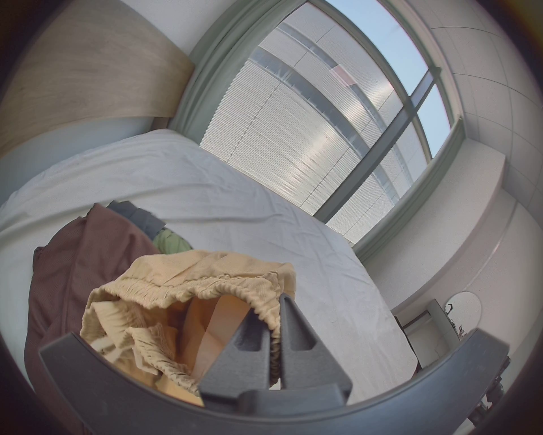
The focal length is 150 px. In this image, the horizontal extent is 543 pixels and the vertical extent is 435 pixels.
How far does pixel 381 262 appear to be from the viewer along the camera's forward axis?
5.435 ft

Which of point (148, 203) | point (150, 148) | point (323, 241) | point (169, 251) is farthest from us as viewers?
point (323, 241)

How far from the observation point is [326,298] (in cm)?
51.1

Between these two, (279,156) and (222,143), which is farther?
(279,156)

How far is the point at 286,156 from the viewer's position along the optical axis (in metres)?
1.188

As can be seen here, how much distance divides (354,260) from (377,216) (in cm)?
82.9

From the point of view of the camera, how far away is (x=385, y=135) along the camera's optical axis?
1132 mm

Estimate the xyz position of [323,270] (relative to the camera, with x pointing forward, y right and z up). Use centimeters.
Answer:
(66.9, 25.3, -25.9)

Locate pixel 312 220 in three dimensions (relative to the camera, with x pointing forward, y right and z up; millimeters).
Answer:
(1246, 355, -24)

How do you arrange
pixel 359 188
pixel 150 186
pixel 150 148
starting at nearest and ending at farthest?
pixel 150 186
pixel 150 148
pixel 359 188

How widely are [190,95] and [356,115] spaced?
53.21 inches

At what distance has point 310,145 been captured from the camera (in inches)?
46.03

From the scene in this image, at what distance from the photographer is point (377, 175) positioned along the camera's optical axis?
131.4 centimetres

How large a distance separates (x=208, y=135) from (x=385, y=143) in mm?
1620

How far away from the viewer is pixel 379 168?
50.13 inches

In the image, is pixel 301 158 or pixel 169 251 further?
pixel 301 158

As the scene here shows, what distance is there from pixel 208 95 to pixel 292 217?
98.7 centimetres

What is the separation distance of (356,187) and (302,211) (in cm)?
63.0

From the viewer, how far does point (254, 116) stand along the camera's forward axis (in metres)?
0.979

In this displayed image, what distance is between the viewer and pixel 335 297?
552 mm

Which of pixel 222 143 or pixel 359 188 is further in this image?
pixel 359 188

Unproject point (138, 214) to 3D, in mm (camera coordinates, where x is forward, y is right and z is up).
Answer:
(234, -269, 6)

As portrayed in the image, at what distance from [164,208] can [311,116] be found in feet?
4.002
